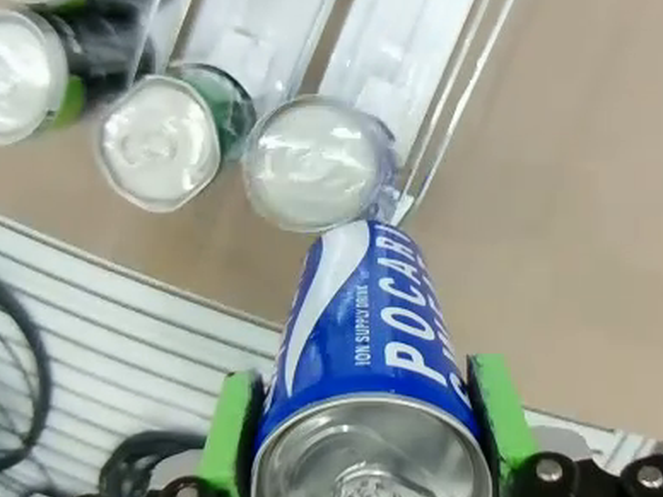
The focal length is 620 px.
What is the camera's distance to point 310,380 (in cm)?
12.0

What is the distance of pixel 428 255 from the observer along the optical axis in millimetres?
396

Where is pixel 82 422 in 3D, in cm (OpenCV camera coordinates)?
(-26.9, 18.4, 61.4)

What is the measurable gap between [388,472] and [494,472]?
0.02 metres

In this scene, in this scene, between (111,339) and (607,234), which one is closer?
(607,234)

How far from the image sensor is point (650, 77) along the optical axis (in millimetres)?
353

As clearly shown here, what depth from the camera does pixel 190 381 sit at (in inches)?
23.33

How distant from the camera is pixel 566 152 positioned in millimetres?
372

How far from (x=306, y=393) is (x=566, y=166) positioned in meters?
0.31

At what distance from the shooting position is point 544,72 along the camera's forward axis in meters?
0.35

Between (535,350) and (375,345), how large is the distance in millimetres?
325

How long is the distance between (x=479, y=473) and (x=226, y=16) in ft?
0.99

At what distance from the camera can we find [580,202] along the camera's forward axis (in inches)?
15.07

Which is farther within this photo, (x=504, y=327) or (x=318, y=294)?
(x=504, y=327)

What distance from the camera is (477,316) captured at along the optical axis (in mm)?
411

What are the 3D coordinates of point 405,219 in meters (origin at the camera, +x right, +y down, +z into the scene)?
(0.046, -0.018, 0.388)

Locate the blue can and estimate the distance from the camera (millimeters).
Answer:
(368, 397), 111 millimeters
